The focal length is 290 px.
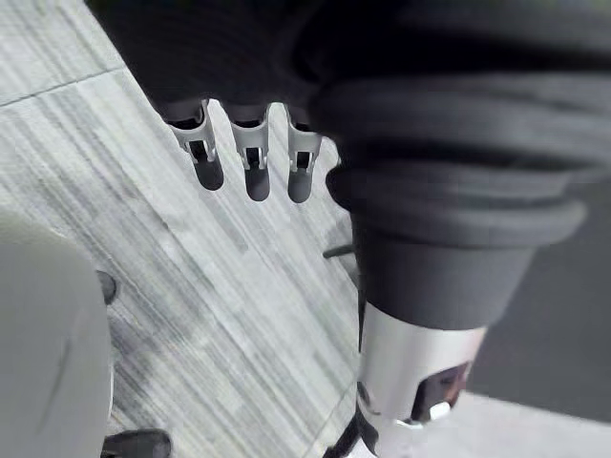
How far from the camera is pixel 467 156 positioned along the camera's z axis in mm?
48

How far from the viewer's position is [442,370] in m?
0.073

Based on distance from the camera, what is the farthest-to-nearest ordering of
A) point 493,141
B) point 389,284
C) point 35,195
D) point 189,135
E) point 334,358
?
point 334,358 > point 35,195 > point 189,135 > point 389,284 > point 493,141

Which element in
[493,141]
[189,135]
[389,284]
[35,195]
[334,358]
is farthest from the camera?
[334,358]

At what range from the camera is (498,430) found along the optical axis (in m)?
0.637

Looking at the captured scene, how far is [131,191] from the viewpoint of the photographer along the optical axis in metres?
0.601

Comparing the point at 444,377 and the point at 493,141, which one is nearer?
the point at 493,141

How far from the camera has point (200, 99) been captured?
0.088 m

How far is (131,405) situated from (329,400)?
506mm

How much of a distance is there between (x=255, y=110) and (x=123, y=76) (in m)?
0.715

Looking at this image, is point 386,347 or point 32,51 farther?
point 32,51

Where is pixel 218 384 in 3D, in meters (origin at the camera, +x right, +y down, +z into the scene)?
(-0.220, 0.335, 0.653)

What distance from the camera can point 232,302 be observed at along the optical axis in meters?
0.699

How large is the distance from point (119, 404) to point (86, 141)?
51.0cm

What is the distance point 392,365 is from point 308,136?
0.101 m

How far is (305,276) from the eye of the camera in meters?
0.844

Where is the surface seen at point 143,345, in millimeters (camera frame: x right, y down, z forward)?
(-344, 220, 578)

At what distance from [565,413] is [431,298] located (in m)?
0.815

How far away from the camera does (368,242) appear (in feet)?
0.212

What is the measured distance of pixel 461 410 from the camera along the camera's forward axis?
0.715 meters

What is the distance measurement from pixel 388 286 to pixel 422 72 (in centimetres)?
4.3

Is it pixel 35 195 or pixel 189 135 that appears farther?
pixel 35 195

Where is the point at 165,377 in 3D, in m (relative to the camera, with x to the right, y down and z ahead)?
(-0.307, 0.290, 0.593)
